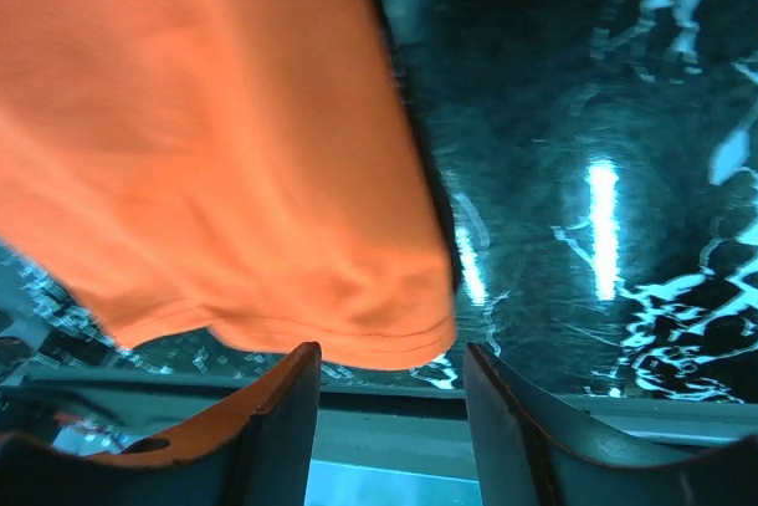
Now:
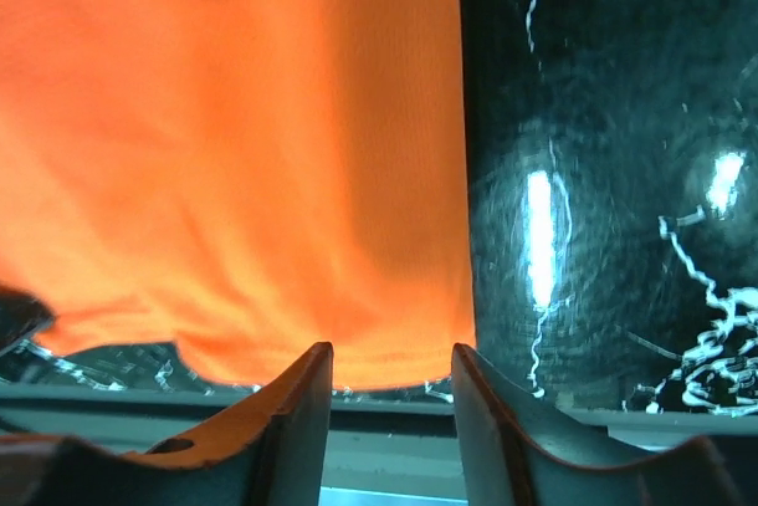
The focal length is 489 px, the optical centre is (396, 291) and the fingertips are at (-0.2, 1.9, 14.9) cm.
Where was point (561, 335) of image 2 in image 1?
[509, 326]
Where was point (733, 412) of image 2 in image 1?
[690, 397]
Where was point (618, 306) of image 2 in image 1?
[548, 300]
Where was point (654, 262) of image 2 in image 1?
[564, 263]
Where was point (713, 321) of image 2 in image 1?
[635, 313]
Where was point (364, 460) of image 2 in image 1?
[379, 440]
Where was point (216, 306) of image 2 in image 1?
[237, 294]
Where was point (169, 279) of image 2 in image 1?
[193, 270]
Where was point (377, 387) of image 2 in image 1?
[371, 371]
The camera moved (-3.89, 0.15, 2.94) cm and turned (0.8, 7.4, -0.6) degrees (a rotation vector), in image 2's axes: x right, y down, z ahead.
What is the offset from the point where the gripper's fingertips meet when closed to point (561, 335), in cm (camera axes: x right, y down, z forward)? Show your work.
Same point in image 1: (509, 326)
Lens distortion: small
Corrected for the turn = (509, 326) rotated by (-0.8, -7.4, 0.6) degrees = (444, 333)
Disparity in x = 444 - 561 = -117 px
Pixels from centre = 444 - 396 = 48 px
Depth = (focal length * move right - pixels from centre * move ahead) / disparity = (489 * (-3.89) - 48 * 2.94) / (-117) = (-1902.21 - 141.12) / (-117) = -2043.33 / (-117) = 17.5 cm
Right of the camera = (x - centre x) * depth / focal length = (561 - 396) * 17.5 / 489 = 5.9 cm
Down from the camera = (y - centre y) * depth / focal length = (335 - 291) * 17.5 / 489 = 1.6 cm
Offset = (right, down, depth) - fingertips = (5.9, 1.6, 17.5) - (-0.2, 1.9, 14.9) = (6.1, -0.3, 2.6) cm
Between the fingers? no
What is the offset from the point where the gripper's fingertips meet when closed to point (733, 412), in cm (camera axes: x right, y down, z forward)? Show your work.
Same point in image 1: (690, 397)
Lens distortion: small
Corrected for the turn = (690, 397) rotated by (-0.8, -7.4, 0.6) degrees = (609, 400)
Disparity in x = 609 - 733 = -124 px
Pixels from centre = 609 - 396 = 213 px
Depth = (focal length * move right - pixels from centre * move ahead) / disparity = (489 * (-3.89) - 213 * 2.94) / (-124) = (-1902.21 - 626.22) / (-124) = -2528.43 / (-124) = 20.4 cm
Right of the camera ~ 14.3 cm
Down from the camera ~ 5.1 cm
Offset = (right, down, depth) - fingertips = (14.3, 5.1, 20.4) - (-0.2, 1.9, 14.9) = (14.5, 3.2, 5.5) cm
Between the fingers? no
